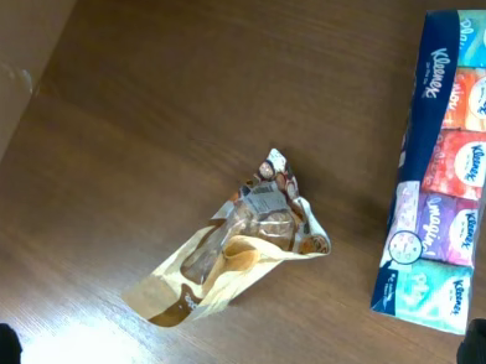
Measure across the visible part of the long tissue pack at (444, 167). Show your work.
Physical span ≈ 26.3 cm
Opposite edges: (417, 322), (472, 10)
Span in the image = √((472 - 417)² + (322 - 10)²) = 317 px
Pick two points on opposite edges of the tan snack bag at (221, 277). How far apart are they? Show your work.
Physical span ≈ 17.5 cm
Opposite edges: (172, 326), (303, 198)
Span in the image = √((303 - 172)² + (326 - 198)²) = 183 px
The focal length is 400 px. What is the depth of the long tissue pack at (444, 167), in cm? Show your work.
Depth = focal length × physical span / span in the image = 400 × 26.3 / 317 = 33.2 cm
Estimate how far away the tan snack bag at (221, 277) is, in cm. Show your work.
Depth = focal length × physical span / span in the image = 400 × 17.5 / 183 = 38.3 cm
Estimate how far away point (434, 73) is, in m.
0.33
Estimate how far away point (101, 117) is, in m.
0.52
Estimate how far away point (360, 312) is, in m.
0.39
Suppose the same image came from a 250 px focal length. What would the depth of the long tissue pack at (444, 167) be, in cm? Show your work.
Depth = focal length × physical span / span in the image = 250 × 26.3 / 317 = 20.7 cm
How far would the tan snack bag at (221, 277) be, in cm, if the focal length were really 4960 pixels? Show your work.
Depth = focal length × physical span / span in the image = 4960 × 17.5 / 183 = 474.3 cm
